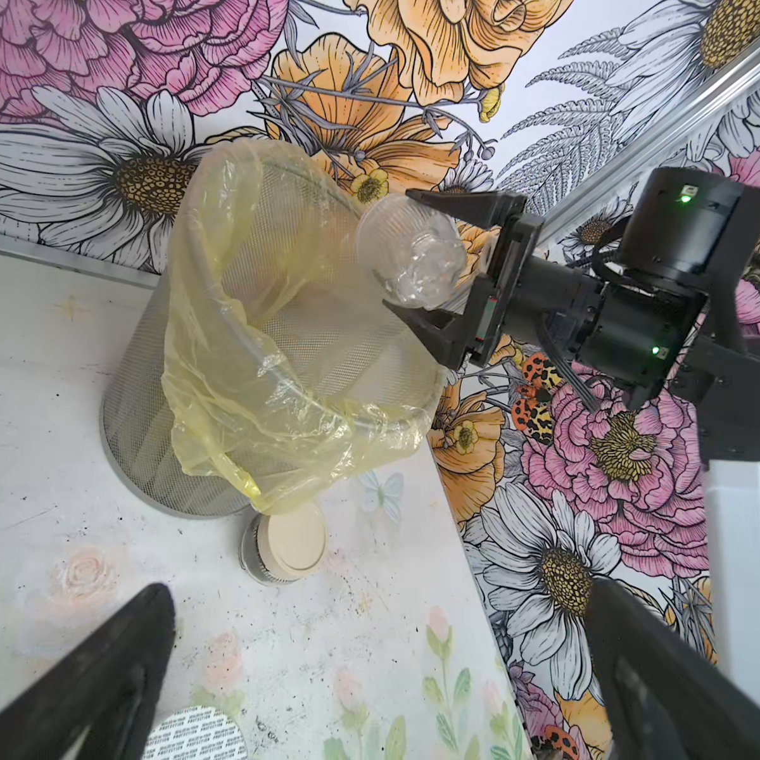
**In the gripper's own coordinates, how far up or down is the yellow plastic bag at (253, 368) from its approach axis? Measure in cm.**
2.6 cm down

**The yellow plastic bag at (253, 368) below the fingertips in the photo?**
No

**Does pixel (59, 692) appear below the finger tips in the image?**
Yes

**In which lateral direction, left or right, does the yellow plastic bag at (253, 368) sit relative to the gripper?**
Left

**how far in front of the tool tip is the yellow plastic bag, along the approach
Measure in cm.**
16.3 cm

